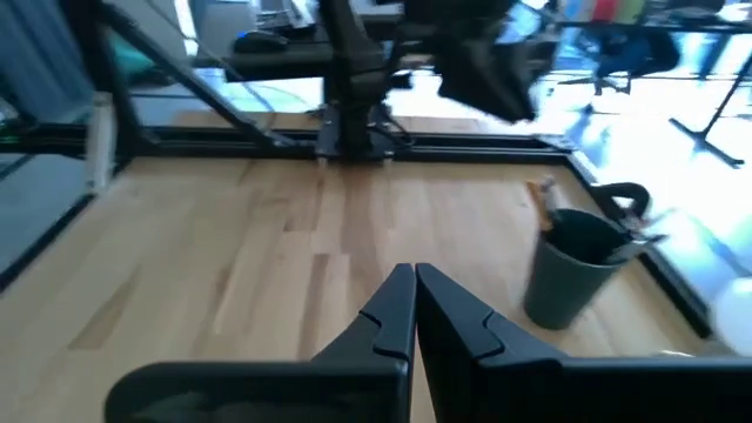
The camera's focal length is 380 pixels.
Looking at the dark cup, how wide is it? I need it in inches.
3 in

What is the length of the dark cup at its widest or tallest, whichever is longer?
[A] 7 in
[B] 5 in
[B]

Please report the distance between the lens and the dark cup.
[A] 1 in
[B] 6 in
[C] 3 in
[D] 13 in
[D]

